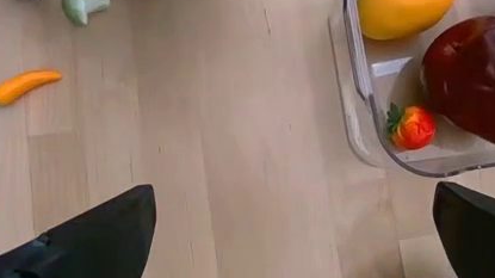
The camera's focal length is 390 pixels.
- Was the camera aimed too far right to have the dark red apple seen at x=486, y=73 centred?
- no
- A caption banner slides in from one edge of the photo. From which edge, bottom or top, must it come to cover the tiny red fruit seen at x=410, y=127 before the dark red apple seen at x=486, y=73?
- bottom
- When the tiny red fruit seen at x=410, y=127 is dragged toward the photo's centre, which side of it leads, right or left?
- left
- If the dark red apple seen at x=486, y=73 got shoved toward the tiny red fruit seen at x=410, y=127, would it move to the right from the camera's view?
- no
